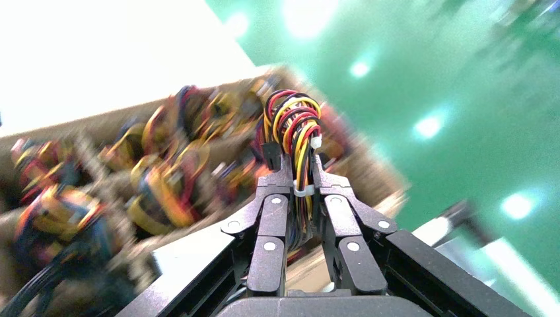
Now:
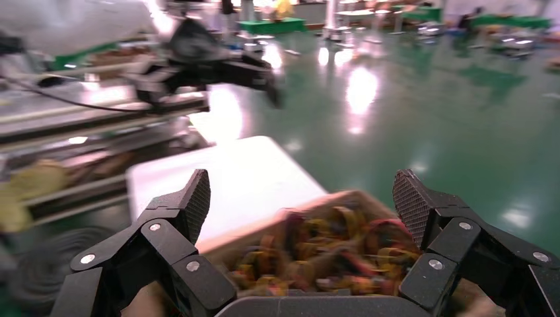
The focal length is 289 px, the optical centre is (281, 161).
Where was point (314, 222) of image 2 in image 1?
[221, 99]
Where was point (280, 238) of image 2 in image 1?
[175, 115]
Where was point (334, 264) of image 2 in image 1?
[237, 150]
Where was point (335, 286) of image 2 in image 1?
[231, 174]
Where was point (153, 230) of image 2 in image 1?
on the gripper
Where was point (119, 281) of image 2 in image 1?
on the gripper
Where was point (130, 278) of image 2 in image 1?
on the gripper
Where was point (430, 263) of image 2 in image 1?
on the gripper
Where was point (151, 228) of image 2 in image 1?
on the gripper
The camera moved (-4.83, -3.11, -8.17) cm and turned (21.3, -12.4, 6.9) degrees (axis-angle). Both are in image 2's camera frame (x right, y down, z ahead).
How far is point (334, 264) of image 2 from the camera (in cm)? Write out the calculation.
In image 1: (237, 150)
Lens distortion: small
Corrected for the turn = (237, 150) rotated by (-21.3, 12.4, -6.9) degrees = (306, 263)
Shift in x = 306 - 334 = -28 px
Pixels from centre = 306 - 281 = 25 px
Depth = (focal length * move right - pixels from centre * move ahead) / shift = (289 * (-4.83) - 25 * (-8.17)) / (-28) = (-1395.87 - (-204.25)) / (-28) = -1191.62 / (-28) = 42.6 cm
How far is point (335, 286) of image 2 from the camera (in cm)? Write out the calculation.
In image 1: (231, 174)
Lens distortion: small
Corrected for the turn = (231, 174) rotated by (-21.3, 12.4, -6.9) degrees = (302, 291)
Shift in x = 302 - 335 = -33 px
Pixels from centre = 302 - 281 = 21 px
Depth = (focal length * move right - pixels from centre * move ahead) / shift = (289 * (-4.83) - 21 * (-8.17)) / (-33) = (-1395.87 - (-171.57)) / (-33) = -1224.3 / (-33) = 37.1 cm
